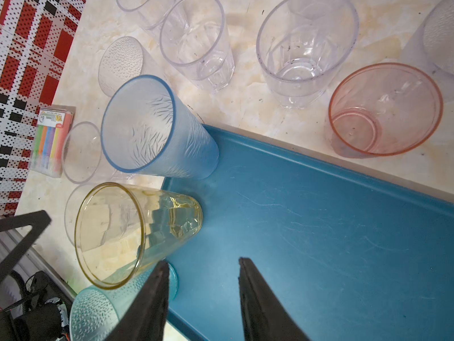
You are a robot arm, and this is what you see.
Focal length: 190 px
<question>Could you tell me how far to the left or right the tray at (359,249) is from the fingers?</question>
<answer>Probably 174 mm right.</answer>
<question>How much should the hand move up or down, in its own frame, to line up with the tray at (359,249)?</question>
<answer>Go 81 mm down.</answer>
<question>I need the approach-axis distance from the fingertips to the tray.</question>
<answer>Looks like 90 mm.</answer>
